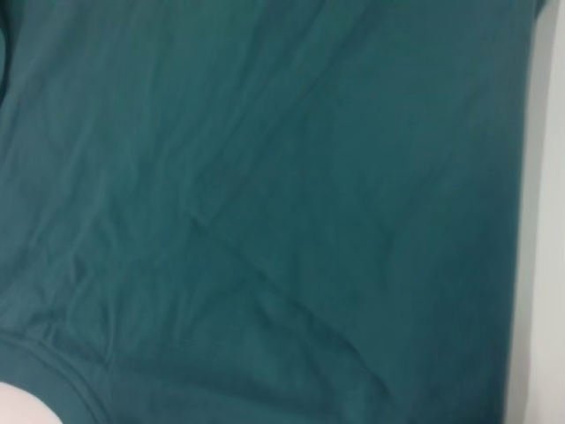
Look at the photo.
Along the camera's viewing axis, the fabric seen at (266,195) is 261 mm out.
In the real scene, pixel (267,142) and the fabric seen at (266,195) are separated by 28 mm, point to point.
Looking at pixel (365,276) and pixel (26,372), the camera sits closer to pixel (365,276).
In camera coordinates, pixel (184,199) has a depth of 284 mm.
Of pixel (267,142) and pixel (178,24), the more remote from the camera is pixel (178,24).
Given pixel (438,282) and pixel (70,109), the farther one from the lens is pixel (70,109).
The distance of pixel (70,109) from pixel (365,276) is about 226 mm.
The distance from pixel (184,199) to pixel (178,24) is 109 mm.
